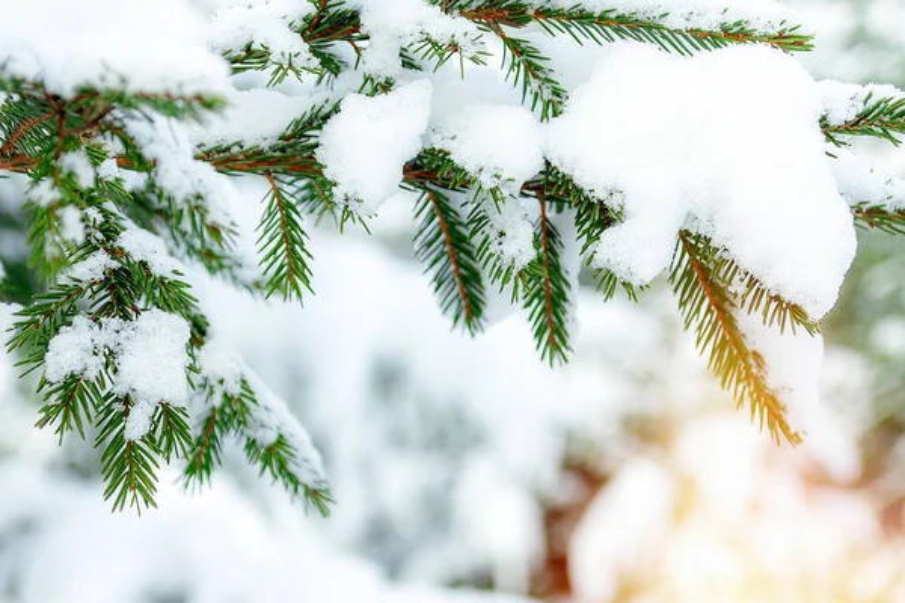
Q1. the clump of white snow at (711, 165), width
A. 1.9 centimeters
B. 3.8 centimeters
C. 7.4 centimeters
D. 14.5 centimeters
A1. D

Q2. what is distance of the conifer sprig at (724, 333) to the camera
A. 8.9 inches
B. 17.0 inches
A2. B

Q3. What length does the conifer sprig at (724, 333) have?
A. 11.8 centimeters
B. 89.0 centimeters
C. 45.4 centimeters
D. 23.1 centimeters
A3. A

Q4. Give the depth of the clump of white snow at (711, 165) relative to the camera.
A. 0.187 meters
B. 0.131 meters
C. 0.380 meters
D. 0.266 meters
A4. C

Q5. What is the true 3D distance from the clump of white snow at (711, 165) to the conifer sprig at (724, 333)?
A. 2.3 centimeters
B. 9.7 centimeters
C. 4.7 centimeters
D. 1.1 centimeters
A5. B

